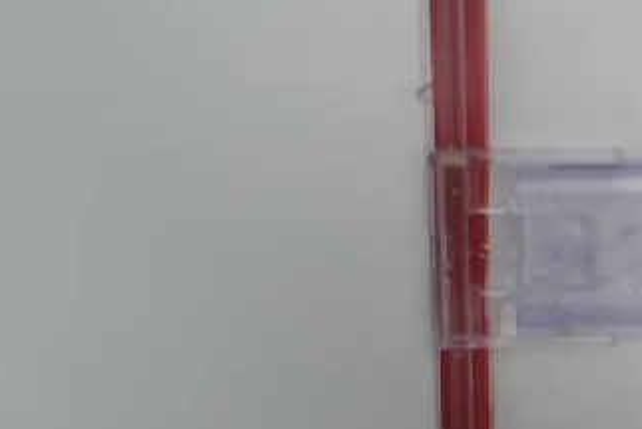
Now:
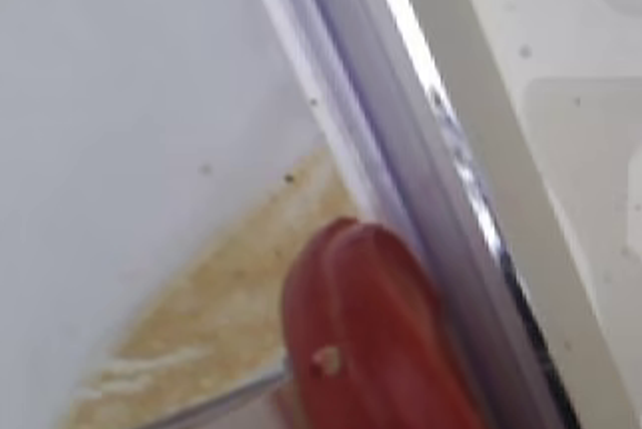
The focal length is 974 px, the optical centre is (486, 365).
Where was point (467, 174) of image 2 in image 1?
out of view
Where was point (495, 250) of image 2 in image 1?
out of view
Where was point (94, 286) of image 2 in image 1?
out of view
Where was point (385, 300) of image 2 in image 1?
out of view
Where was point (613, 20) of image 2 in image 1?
out of view
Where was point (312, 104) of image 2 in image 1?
out of view
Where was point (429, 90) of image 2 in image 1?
out of view
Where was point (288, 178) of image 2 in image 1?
out of view
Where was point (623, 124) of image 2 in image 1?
out of view
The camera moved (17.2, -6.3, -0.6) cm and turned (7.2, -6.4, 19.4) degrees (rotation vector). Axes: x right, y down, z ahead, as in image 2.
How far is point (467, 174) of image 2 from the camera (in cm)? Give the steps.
Match in image 1: out of view, so can't triangulate
Depth by eye ≈ 17.2 cm
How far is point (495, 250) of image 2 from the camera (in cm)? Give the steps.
Match in image 1: out of view, so can't triangulate
Depth by eye ≈ 17.5 cm
